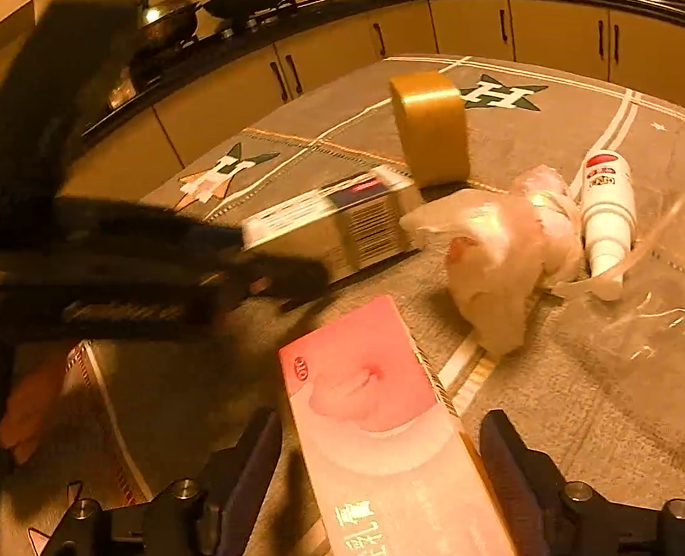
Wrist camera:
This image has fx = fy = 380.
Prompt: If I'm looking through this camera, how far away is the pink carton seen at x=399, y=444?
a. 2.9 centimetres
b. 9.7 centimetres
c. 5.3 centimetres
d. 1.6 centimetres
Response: b. 9.7 centimetres

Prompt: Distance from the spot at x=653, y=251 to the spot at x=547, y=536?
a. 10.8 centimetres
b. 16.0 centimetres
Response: b. 16.0 centimetres

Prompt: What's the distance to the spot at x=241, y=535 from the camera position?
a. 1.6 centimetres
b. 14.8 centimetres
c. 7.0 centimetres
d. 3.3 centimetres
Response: c. 7.0 centimetres

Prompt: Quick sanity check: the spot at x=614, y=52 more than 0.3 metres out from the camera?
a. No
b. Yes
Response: b. Yes

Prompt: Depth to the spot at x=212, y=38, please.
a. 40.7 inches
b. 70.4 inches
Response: a. 40.7 inches

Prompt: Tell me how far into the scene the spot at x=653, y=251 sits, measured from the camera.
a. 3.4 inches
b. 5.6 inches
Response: b. 5.6 inches

